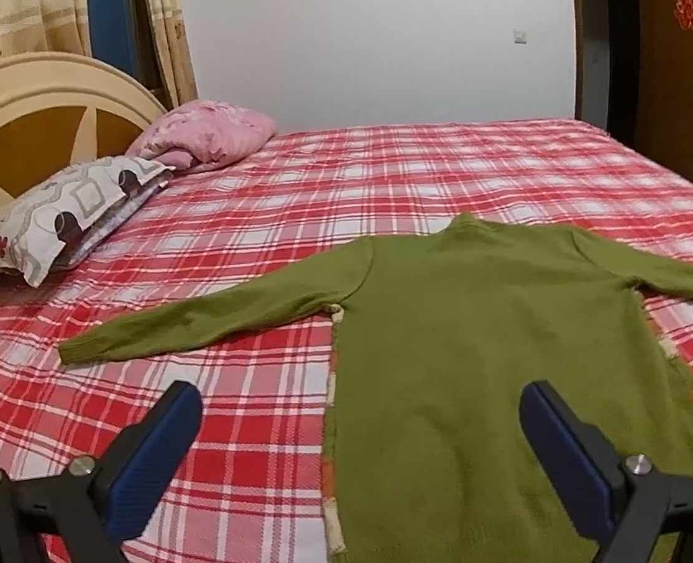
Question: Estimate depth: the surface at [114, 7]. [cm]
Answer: 112.1 centimeters

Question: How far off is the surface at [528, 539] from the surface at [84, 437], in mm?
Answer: 419 millimeters

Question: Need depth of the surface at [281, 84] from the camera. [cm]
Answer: 196.7 centimeters

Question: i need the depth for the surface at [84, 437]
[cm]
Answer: 30.6 centimeters

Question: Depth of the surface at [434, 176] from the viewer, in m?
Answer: 0.842 meters

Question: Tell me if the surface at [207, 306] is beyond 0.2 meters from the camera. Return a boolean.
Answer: true

